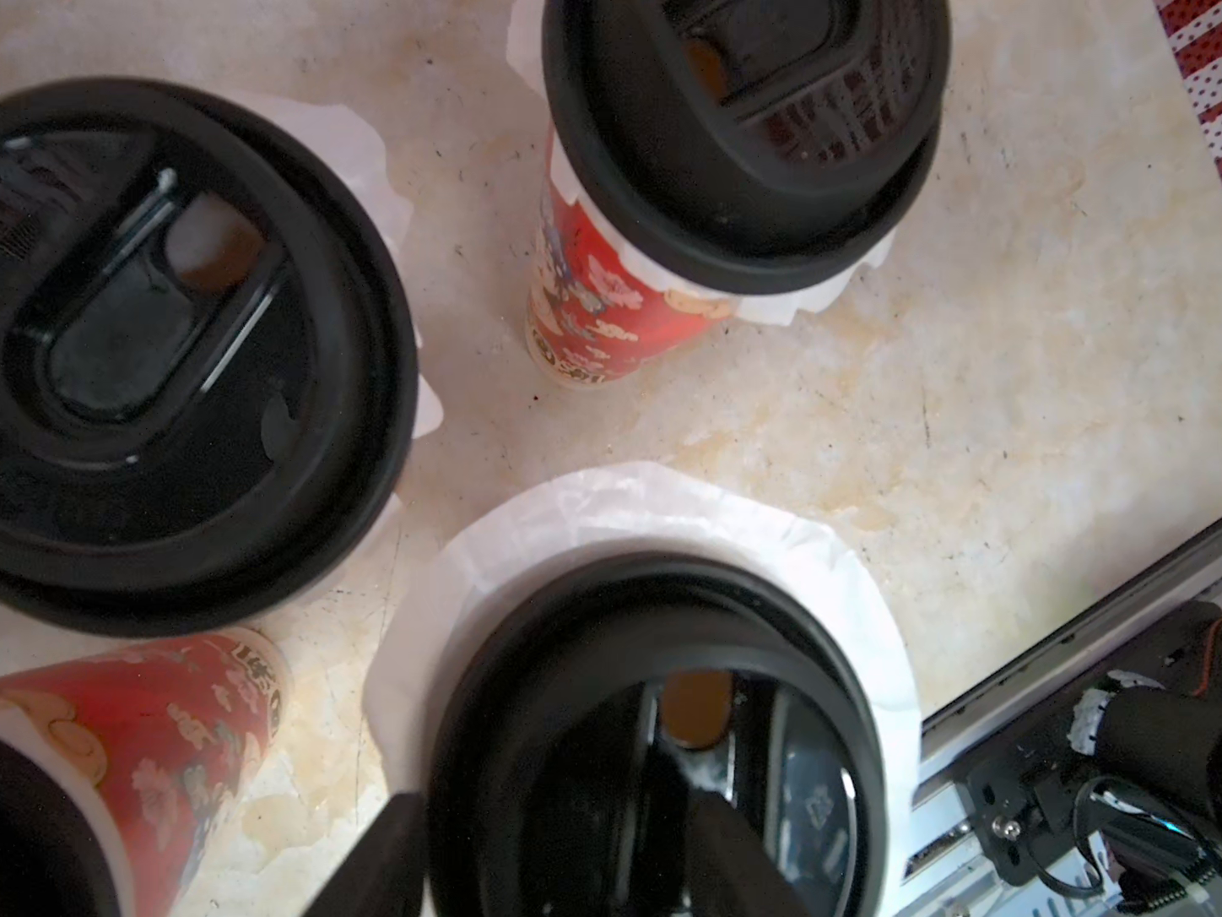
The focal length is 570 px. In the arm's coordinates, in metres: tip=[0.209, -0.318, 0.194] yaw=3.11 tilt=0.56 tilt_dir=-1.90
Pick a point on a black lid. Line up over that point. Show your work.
Black lid: at (136, 431)
Spot straight below the gripper: (553, 822)
Error right in the image ≈ -0.066 m
Error up in the image ≈ 0.060 m
Image right, in the arm's axes = (cos(yaw), sin(yaw)) = (cos(3.11), sin(3.11)) = (-1.000, 0.032)
Image up, in the arm's axes = (-sin(yaw), cos(yaw)) = (-0.032, -1.000)
Move = error right × image right + error up × image up = -0.066 × (-1.000, 0.032) + 0.060 × (-0.032, -1.000) = (0.064, -0.062) m
Target = tip + move = (0.209, -0.318) + (0.064, -0.062) = (0.273, -0.380) m
Distance to move = √(0.064² + (-0.062)²) = 0.089 m
Lined up before moving (within 0.02 m)? 0.089 ≥ 0.02, so no
